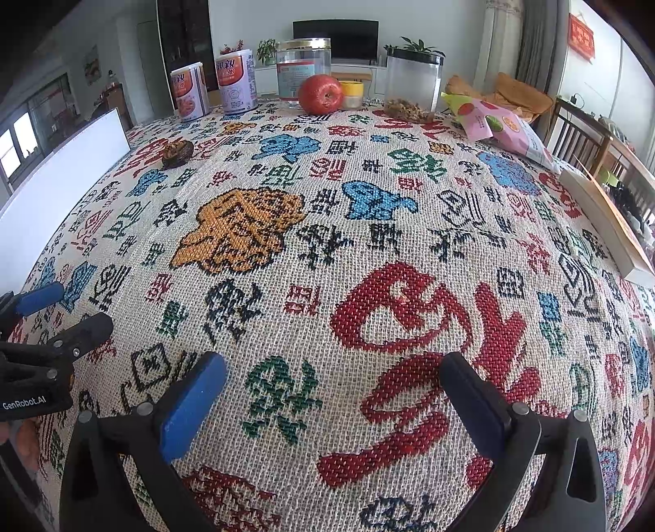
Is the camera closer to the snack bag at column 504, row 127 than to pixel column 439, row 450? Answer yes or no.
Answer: no
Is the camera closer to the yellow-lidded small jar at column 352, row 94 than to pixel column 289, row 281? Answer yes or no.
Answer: no
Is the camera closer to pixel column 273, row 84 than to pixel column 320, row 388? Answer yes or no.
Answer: no
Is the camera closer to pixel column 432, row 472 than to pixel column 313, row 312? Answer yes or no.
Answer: yes
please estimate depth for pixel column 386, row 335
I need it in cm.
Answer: about 11.8 cm
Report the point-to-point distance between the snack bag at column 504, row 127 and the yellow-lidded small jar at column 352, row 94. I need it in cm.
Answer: about 22.9 cm
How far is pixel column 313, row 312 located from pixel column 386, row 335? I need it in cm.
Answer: about 3.7 cm
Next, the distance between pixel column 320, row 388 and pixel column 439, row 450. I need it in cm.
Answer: about 6.1 cm
